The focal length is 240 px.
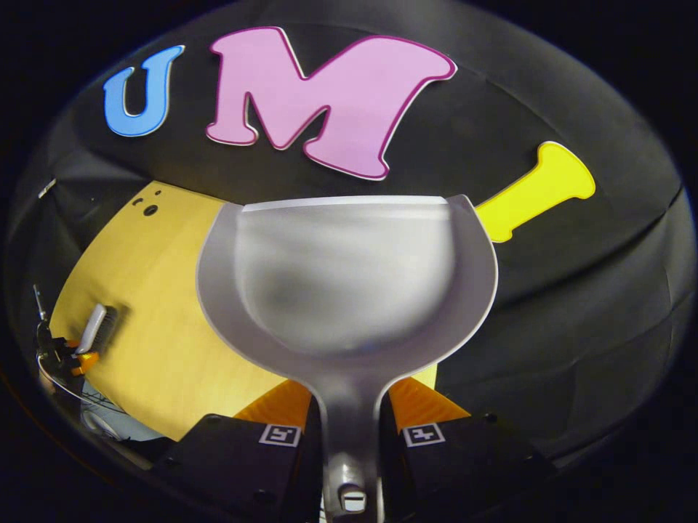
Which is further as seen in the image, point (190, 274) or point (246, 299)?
point (190, 274)

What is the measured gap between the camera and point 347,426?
0.261 ft

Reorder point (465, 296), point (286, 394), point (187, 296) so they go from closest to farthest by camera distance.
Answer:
point (286, 394) → point (465, 296) → point (187, 296)

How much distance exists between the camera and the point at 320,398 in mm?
94

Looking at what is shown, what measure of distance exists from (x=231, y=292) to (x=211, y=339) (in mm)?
187

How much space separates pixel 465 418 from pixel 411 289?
0.114 meters

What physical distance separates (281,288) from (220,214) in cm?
8.8

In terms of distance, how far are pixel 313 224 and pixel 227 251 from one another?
0.075 m

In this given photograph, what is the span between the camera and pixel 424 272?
0.169m

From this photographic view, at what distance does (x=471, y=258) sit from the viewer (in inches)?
6.12

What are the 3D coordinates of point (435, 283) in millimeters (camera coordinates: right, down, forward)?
(64, 19, 165)

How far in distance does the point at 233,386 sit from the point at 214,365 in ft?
0.141

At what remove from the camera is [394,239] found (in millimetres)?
179

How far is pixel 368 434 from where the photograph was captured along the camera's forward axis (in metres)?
0.074

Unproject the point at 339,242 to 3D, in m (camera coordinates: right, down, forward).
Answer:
(-0.007, -0.017, 0.182)

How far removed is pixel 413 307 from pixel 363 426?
0.331ft

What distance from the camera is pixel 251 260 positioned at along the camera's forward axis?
0.179 m

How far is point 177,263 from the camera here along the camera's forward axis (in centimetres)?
31.7

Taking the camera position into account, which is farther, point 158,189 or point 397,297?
point 158,189

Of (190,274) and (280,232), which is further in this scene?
(190,274)

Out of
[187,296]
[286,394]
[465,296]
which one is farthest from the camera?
[187,296]

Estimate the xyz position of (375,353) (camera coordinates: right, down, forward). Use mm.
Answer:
(18, 70, 145)

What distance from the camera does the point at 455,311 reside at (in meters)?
0.145
